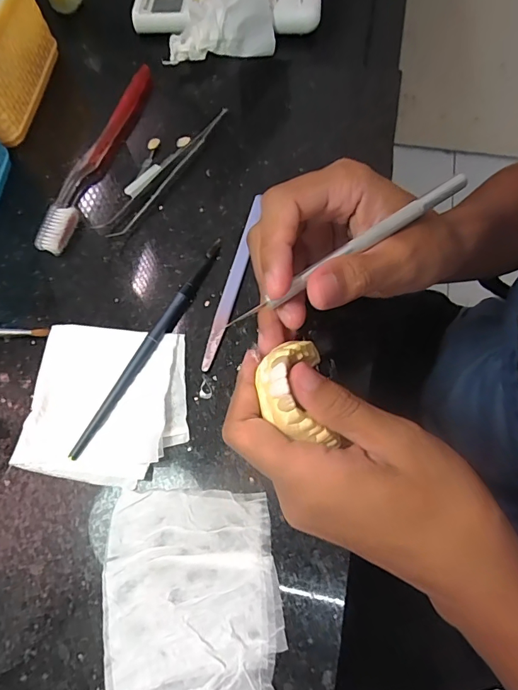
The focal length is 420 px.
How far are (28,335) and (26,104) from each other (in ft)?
0.678

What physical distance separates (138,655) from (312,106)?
390 millimetres

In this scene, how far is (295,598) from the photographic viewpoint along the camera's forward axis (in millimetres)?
218

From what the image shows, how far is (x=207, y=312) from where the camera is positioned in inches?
11.08

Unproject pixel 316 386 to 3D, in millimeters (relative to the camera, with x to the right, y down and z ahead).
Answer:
(26, 18, 187)

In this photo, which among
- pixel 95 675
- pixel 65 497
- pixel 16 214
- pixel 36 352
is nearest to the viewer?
pixel 95 675

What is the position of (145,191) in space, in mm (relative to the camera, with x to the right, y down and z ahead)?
(-85, -115, 316)

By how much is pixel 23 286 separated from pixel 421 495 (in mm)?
284

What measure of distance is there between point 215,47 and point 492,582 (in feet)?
1.368

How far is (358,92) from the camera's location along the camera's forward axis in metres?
0.348

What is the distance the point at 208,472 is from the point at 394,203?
177 mm

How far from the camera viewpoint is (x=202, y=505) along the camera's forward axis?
0.238 m

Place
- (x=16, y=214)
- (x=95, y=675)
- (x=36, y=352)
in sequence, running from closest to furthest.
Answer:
(x=95, y=675)
(x=36, y=352)
(x=16, y=214)

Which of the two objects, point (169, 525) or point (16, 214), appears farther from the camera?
point (16, 214)

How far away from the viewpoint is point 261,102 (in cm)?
35.1

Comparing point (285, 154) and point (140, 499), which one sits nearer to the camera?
point (140, 499)

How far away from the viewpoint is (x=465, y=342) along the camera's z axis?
0.438 metres

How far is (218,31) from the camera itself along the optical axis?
0.351m

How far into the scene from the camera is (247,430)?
18.7cm

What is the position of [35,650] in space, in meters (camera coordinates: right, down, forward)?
(-0.115, 0.157, 0.216)

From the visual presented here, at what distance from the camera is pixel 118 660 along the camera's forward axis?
0.699 feet

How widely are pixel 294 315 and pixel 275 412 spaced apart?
4.7cm
